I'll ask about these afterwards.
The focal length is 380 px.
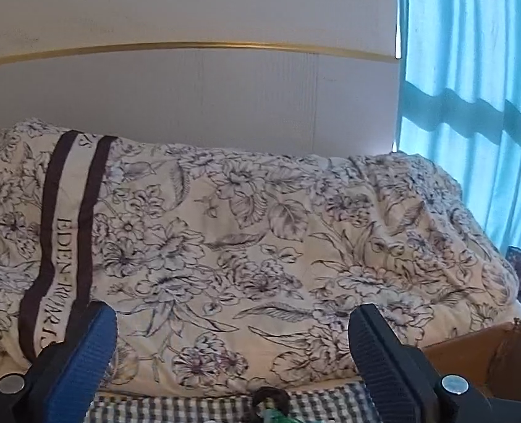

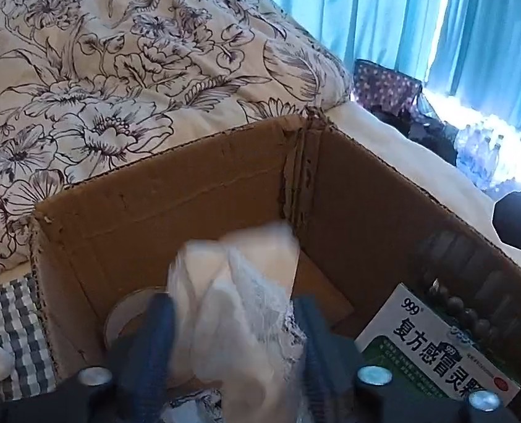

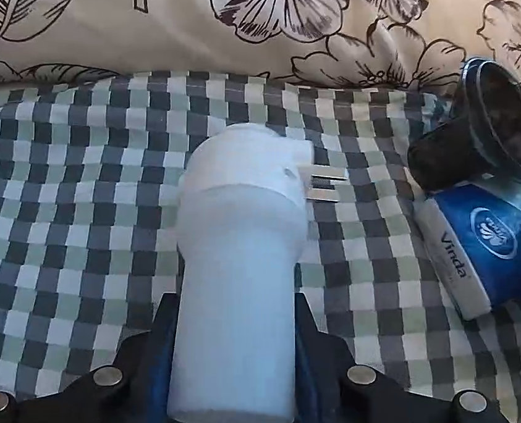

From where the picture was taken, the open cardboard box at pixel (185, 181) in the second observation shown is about 264 mm away.
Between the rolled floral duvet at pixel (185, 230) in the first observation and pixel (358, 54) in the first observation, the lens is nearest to the rolled floral duvet at pixel (185, 230) in the first observation.
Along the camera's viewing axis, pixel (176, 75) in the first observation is 1192 mm out.
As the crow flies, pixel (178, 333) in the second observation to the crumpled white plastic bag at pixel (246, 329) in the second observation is 21 mm.
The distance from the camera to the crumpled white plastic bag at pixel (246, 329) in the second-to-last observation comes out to 102 mm.
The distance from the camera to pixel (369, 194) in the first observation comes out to 874 mm.
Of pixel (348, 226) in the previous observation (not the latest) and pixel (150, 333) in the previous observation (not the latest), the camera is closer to pixel (150, 333) in the previous observation (not the latest).
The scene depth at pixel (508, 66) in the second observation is 1639 mm.
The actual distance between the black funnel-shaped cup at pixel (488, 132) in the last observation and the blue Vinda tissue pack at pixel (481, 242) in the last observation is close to 45 mm.
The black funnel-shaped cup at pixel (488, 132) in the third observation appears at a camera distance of 135 mm.
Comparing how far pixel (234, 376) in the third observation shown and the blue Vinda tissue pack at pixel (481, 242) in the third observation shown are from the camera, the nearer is pixel (234, 376) in the third observation shown.
